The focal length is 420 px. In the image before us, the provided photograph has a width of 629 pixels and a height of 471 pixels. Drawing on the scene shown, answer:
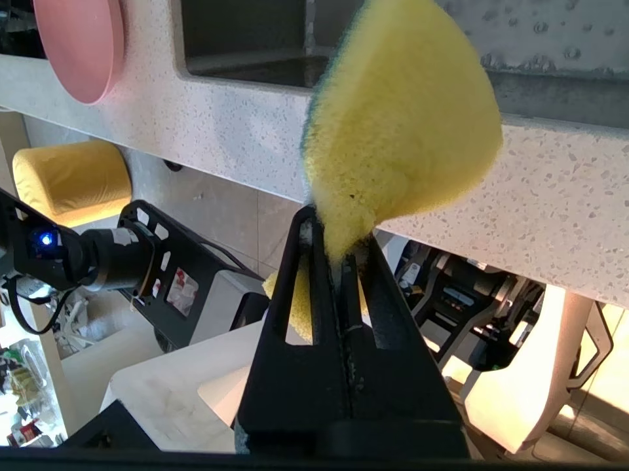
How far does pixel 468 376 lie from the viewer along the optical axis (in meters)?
1.10

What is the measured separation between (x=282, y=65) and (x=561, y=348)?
82.2 centimetres

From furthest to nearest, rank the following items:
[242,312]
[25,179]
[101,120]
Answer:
[25,179], [101,120], [242,312]

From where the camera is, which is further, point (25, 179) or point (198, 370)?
point (25, 179)

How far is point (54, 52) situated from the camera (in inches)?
21.93

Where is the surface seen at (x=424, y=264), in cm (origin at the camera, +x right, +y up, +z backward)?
(27.6, -7.5, -109.4)

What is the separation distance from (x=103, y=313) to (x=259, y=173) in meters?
3.65

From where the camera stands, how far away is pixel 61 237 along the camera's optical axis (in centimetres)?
50.5

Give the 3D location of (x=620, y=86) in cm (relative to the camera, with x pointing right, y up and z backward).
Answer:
(26.1, 12.8, -37.5)

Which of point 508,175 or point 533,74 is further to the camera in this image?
point 533,74

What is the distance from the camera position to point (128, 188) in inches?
90.66

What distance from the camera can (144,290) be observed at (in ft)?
1.97

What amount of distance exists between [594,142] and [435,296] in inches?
32.50

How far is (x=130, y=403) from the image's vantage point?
0.28 m

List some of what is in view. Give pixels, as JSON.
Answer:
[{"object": "sponge", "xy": [398, 118]}]

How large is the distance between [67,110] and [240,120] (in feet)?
1.30

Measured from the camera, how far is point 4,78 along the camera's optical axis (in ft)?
2.48

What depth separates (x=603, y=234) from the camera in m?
0.26
